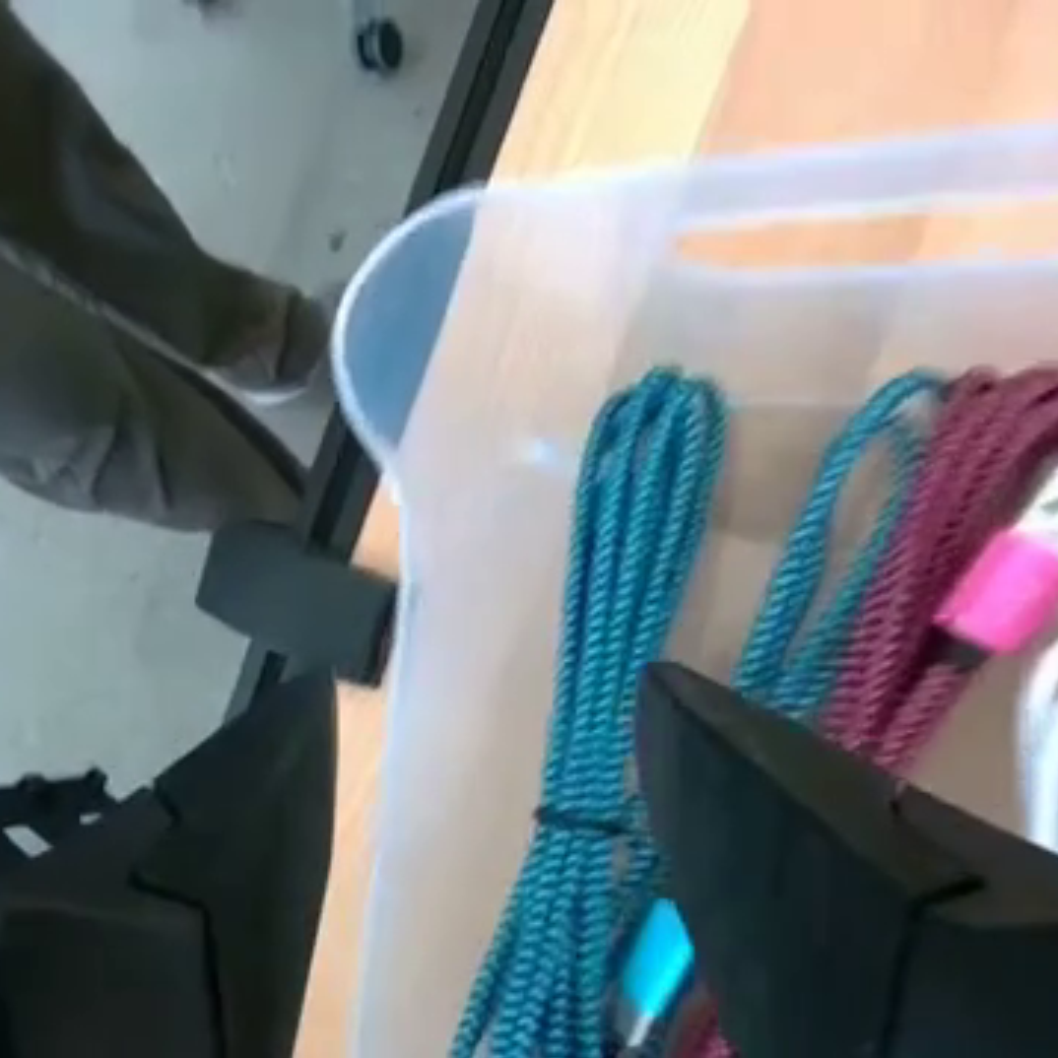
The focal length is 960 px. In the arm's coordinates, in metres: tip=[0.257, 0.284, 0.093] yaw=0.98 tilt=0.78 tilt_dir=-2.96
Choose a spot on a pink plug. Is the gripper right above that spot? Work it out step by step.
Pink plug: at (1024, 574)
Going straight down, the gripper lands at: (714, 700)
Gap right in the image ≈ 0.052 m
Gap up in the image ≈ 0.018 m
Image right, in the arm's axes = (cos(yaw), sin(yaw)) = (cos(0.98), sin(0.98)) = (0.557, 0.830)
Image up, in the arm's axes = (-sin(yaw), cos(yaw)) = (-0.830, 0.557)
Move = gap right × image right + gap up × image up = 0.052 × (0.557, 0.830) + 0.018 × (-0.830, 0.557) = (0.014, 0.053) m
Target = tip + move = (0.257, 0.284) + (0.014, 0.053) = (0.271, 0.337) m
Length of the move = √(0.014² + 0.053²) = 0.055 m
Lined up (within 0.02 m)? 0.055 ≥ 0.02, so no
